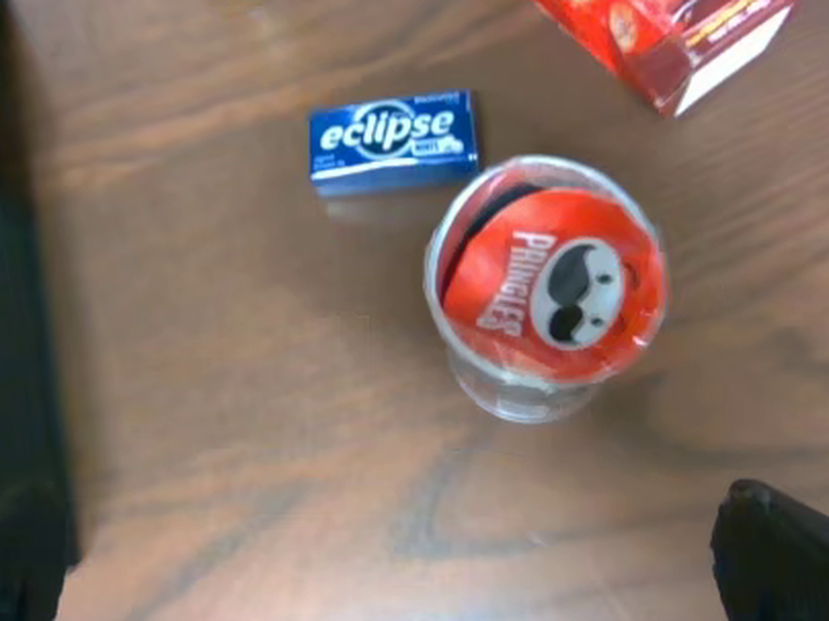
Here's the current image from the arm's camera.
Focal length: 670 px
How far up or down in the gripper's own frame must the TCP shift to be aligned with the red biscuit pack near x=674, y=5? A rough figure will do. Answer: You'd move 6 cm up.
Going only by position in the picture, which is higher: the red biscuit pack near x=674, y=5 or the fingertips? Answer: In the picture, the red biscuit pack near x=674, y=5 appears higher than the fingertips.
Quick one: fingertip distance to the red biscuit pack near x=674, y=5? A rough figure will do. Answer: 27 cm, roughly.
